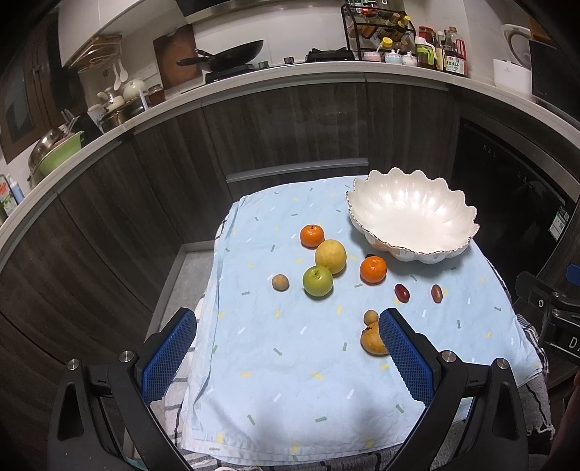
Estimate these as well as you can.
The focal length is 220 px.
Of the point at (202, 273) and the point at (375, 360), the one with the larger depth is the point at (202, 273).
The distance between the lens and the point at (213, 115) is 68.5 centimeters.
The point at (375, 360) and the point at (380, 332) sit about 20.6 centimeters from each other.
